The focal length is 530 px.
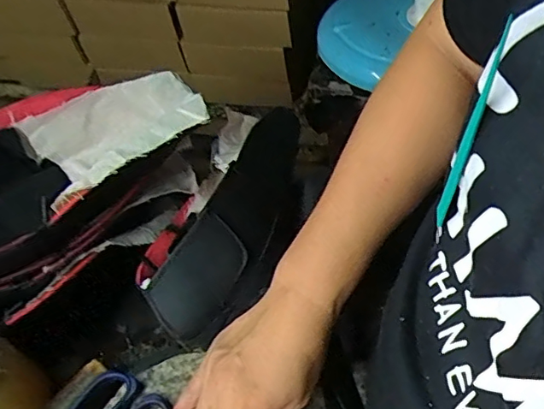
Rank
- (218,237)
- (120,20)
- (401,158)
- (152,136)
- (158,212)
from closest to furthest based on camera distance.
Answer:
(401,158) → (218,237) → (152,136) → (158,212) → (120,20)

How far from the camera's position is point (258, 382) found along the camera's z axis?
0.339 m

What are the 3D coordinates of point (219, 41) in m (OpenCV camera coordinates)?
(-0.091, -0.299, 1.017)

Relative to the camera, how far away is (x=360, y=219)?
13.86 inches

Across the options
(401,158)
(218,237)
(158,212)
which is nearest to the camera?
(401,158)

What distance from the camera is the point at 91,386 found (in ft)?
1.485

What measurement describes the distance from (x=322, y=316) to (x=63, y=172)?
33.5cm

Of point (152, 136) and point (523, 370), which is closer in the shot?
point (523, 370)

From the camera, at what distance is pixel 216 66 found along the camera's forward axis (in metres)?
1.092

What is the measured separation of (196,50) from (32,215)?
0.576 meters

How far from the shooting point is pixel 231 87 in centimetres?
115.0

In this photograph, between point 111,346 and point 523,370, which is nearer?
point 523,370

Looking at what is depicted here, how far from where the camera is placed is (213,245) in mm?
413

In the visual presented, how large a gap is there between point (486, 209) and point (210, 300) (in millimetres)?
260

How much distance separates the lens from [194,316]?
417mm

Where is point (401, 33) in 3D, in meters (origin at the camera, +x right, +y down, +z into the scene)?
(0.209, -0.272, 0.828)

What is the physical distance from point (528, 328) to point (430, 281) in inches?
3.10

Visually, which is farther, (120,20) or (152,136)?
(120,20)

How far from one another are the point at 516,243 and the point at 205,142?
16.93 inches

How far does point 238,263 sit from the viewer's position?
42.0cm

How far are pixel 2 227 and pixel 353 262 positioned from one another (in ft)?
1.217

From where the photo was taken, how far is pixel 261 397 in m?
0.335

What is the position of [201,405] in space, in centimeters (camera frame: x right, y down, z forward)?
(-4.7, 13.8, 36.8)
